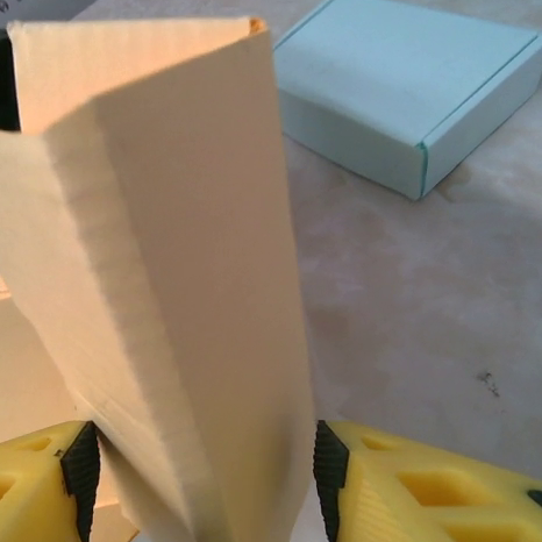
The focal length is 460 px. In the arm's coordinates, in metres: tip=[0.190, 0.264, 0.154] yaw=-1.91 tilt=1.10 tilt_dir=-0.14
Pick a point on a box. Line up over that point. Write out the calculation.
Box: pixel (394, 88)
Where the gripper would land: (208, 444)
Gap right in the image ≈ 0.082 m
Gap up in the image ≈ 0.215 m
Image right, in the arm's axes = (cos(yaw), sin(yaw)) = (cos(-1.91), sin(-1.91)) = (-0.333, -0.943)
Image up, in the arm's axes = (-sin(yaw), cos(yaw)) = (0.943, -0.333)
Move = gap right × image right + gap up × image up = 0.082 × (-0.333, -0.943) + 0.215 × (0.943, -0.333) = (0.175, -0.149) m
Goal = tip + move = (0.190, 0.264) + (0.175, -0.149) = (0.365, 0.115) m
Length of the move = √(0.175² + (-0.149)²) = 0.230 m
Already lined up (within 0.02 m)? 0.230 ≥ 0.02, so no
